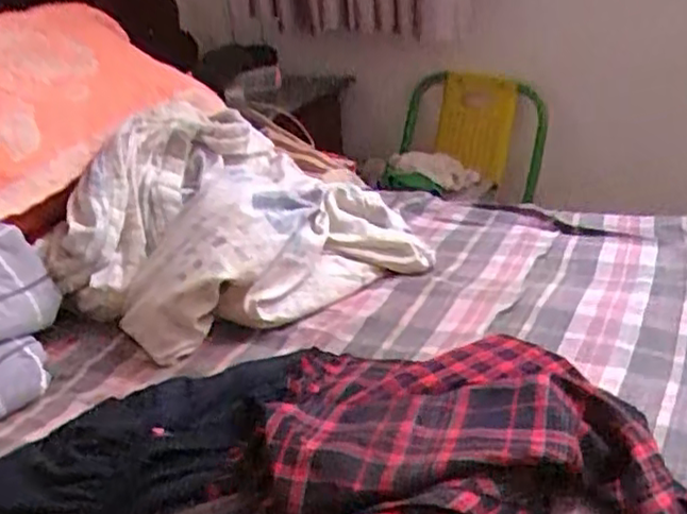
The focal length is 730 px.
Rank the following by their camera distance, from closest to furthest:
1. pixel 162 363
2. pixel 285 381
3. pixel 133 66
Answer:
pixel 285 381 < pixel 162 363 < pixel 133 66

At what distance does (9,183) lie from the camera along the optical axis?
882 mm

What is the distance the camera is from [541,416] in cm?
58.3

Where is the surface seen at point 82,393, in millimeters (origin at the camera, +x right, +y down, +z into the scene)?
(-267, 140, 748)

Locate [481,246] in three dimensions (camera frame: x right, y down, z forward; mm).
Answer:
(199, -15, 1054)

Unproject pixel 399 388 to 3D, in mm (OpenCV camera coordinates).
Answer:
(51, 119, 662)

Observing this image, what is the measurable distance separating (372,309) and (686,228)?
54.7cm

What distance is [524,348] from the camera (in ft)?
2.283

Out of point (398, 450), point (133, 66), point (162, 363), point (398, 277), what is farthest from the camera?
point (133, 66)

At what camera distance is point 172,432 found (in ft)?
2.143

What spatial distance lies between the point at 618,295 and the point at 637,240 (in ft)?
0.693

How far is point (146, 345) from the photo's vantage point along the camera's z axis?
0.805 m

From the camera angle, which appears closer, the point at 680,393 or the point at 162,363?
the point at 680,393

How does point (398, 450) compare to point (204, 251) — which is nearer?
point (398, 450)

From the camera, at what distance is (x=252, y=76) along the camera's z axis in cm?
143.1

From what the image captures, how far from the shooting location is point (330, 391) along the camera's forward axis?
70.2 centimetres

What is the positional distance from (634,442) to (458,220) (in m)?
0.586

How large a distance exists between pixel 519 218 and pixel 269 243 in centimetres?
48.3

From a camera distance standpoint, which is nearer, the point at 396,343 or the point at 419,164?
the point at 396,343

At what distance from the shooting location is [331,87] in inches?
62.03

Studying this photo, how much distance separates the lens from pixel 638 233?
1088mm

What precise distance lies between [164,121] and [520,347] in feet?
1.857

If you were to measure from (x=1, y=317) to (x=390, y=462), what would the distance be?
0.474 meters
